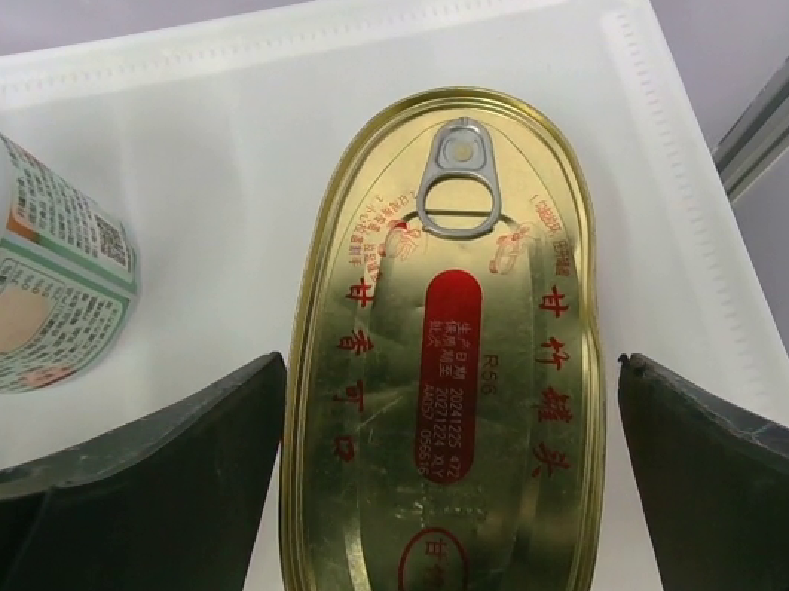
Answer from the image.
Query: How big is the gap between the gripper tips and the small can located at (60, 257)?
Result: Around 4.0 in.
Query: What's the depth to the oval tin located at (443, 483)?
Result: Around 5.1 in.
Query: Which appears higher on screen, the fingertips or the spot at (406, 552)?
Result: The fingertips.
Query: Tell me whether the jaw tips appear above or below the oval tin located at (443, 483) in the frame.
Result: Above.
